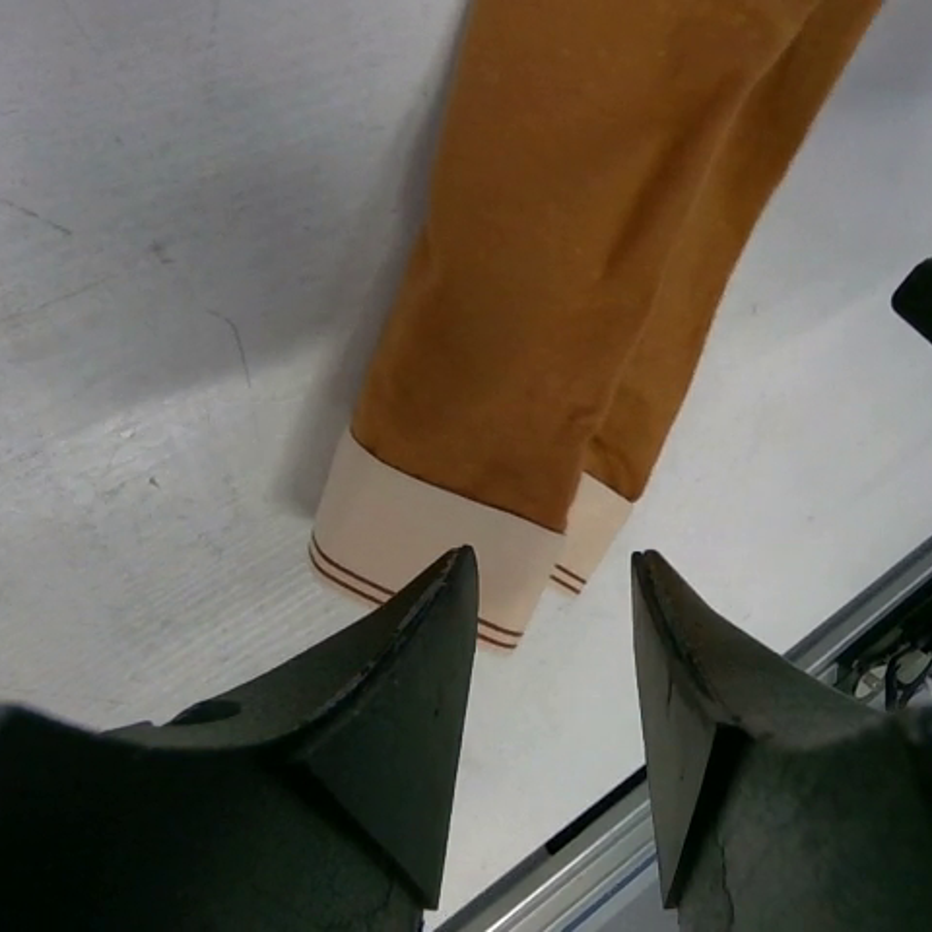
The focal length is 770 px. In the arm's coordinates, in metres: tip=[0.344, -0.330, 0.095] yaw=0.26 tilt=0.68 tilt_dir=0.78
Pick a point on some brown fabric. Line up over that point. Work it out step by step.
Brown fabric: pixel (622, 134)
Where the gripper would land: (508, 516)
Error right in the picture ≈ 0.056 m
Error up in the picture ≈ 0.066 m
Picture right, in the arm's axes = (cos(yaw), sin(yaw)) = (cos(0.26), sin(0.26)) = (0.966, 0.257)
Picture up, in the arm's axes = (-sin(yaw), cos(yaw)) = (-0.257, 0.966)
Move = error right × picture right + error up × picture up = 0.056 × (0.966, 0.257) + 0.066 × (-0.257, 0.966) = (0.037, 0.078) m
Target = tip + move = (0.344, -0.330) + (0.037, 0.078) = (0.381, -0.252) m
Distance to move = √(0.037² + 0.078²) = 0.086 m
Already lined up (within 0.02 m)? 0.086 ≥ 0.02, so no
